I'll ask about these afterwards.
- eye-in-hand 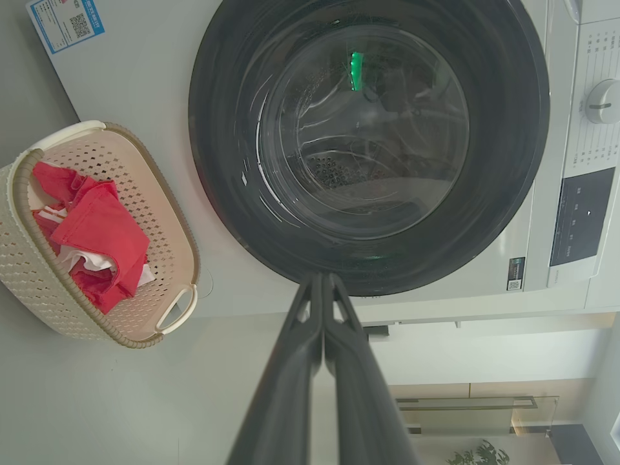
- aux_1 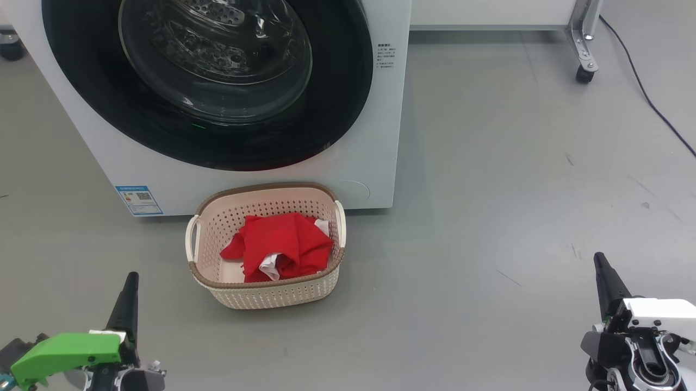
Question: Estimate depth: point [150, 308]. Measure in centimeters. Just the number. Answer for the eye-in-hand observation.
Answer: 40.0

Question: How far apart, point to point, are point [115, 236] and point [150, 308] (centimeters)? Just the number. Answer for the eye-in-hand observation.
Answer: 11.1

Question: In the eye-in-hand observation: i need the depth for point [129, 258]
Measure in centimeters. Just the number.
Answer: 35.2

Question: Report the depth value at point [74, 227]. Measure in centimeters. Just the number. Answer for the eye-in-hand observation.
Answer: 30.4

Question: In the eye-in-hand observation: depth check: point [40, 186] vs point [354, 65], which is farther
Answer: point [354, 65]

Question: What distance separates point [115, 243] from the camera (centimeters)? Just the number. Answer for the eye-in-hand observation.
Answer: 33.6

